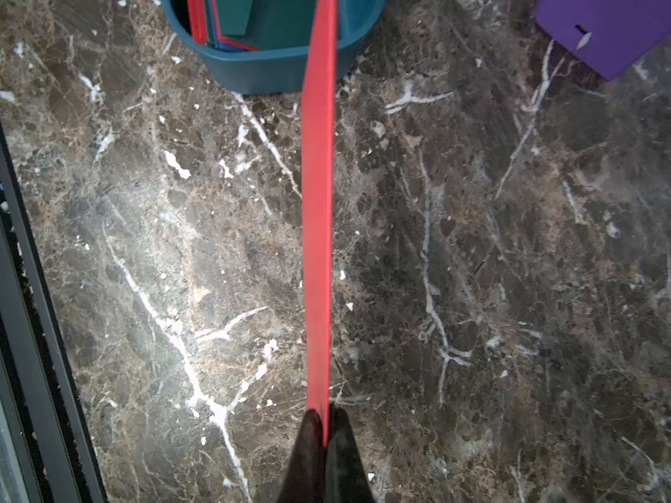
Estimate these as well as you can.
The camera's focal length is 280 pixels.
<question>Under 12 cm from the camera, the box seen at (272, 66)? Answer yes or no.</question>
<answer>No.</answer>
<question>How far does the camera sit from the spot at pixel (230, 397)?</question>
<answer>The depth is 25.2 cm.</answer>
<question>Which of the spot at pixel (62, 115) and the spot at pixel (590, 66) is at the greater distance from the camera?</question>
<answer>I think the spot at pixel (590, 66).</answer>
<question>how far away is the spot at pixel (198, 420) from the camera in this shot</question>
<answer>It's roughly 24.8 cm from the lens.</answer>
